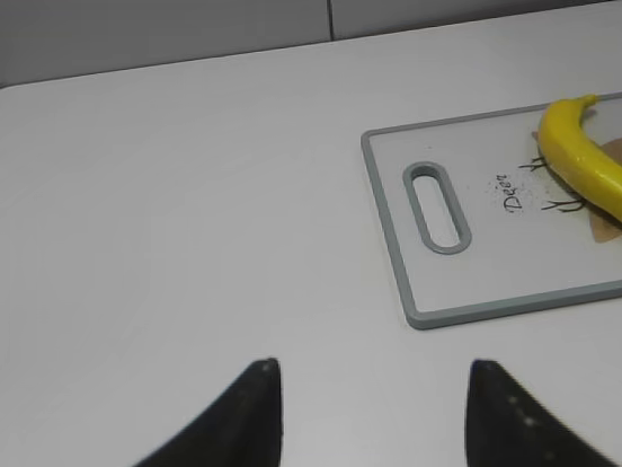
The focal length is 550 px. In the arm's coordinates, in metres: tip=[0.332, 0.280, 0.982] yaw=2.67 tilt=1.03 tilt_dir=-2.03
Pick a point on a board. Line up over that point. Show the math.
Board: pixel (451, 310)
Spot straight below the gripper: below the picture
Offset right in the picture ≈ 0.055 m
Offset up in the picture ≈ 0.166 m
Picture right, in the arm's axes = (cos(yaw), sin(yaw)) = (cos(2.67), sin(2.67)) = (-0.891, 0.454)
Picture up, in the arm's axes = (-sin(yaw), cos(yaw)) = (-0.454, -0.891)
Move = offset right * picture right + offset up * picture up = 0.055 * (-0.891, 0.454) + 0.166 * (-0.454, -0.891) = (-0.124, -0.123) m
Goal = tip + move = (0.332, 0.280) + (-0.124, -0.123) = (0.208, 0.157) m
Length of the move = sqrt((-0.124)^2 + (-0.123)^2) = 0.175 m
Lined up before the move (within 0.02 m)? 0.175 >= 0.02, so no
